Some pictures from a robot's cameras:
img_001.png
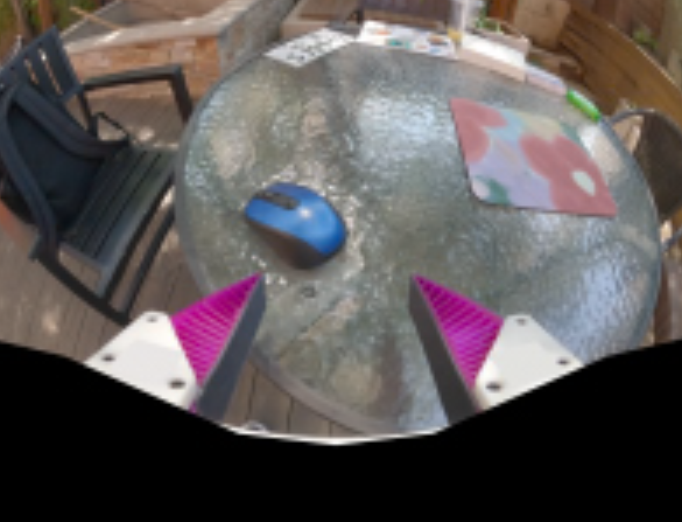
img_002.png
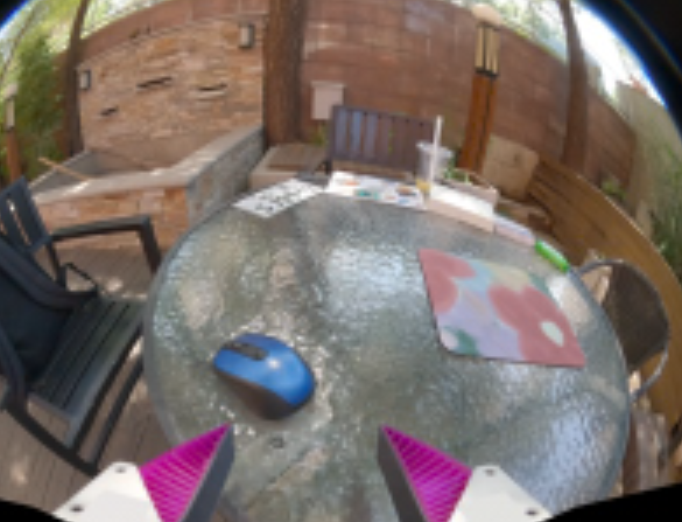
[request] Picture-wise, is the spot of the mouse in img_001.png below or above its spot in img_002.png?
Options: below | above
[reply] above
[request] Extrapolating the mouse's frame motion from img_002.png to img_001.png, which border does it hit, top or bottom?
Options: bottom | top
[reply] top
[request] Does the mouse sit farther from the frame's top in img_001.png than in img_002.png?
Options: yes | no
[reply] no
